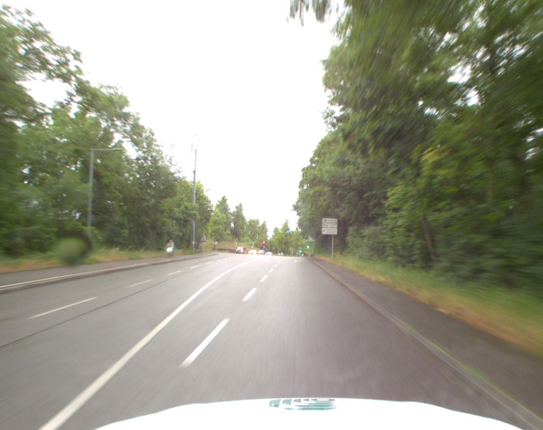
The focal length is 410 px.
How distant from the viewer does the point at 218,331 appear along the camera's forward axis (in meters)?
7.10

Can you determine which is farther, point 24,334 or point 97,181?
point 97,181

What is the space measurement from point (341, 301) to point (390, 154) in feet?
15.3

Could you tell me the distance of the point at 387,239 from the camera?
20277mm

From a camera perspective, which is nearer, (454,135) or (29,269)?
(454,135)

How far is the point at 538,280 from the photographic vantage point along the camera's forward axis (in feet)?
27.3

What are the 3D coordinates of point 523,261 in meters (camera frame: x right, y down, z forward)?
(5.77, 1.05, 8.97)

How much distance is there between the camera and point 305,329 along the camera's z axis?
7201 mm

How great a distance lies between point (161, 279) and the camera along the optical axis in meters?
17.3

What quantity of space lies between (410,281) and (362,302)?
87.1 inches

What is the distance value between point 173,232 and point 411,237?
4209 centimetres

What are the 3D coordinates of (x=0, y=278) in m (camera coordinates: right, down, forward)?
(-10.45, 2.46, 16.46)

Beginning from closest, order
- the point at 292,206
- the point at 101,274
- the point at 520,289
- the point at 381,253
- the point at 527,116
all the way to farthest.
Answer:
1. the point at 527,116
2. the point at 520,289
3. the point at 101,274
4. the point at 381,253
5. the point at 292,206

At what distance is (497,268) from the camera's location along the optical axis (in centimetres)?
960

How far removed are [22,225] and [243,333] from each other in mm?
21075

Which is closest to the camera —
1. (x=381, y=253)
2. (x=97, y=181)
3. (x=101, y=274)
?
(x=101, y=274)

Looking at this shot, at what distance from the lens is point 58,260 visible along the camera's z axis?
23.1 meters

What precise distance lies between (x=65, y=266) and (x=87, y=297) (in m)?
13.0

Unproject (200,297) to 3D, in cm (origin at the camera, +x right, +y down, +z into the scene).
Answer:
(-196, 232, 1159)

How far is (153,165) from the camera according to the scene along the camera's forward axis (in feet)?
138

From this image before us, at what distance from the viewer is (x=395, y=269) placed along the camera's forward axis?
642 inches

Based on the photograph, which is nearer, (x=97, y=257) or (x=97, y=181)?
(x=97, y=257)

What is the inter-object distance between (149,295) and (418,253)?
40.6ft
